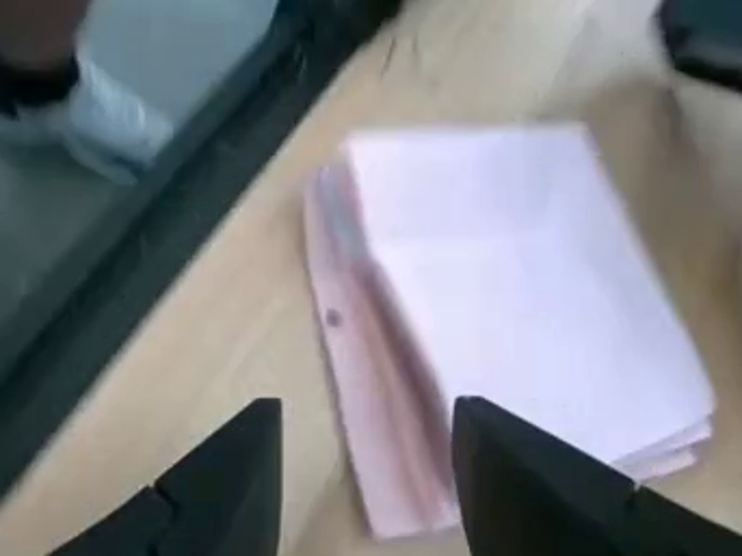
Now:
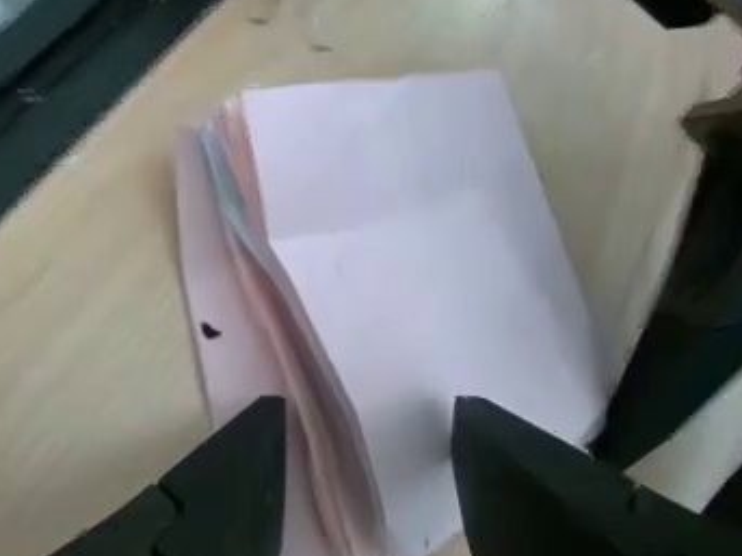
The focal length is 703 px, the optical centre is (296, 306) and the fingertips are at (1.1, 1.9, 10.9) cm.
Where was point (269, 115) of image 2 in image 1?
[372, 160]
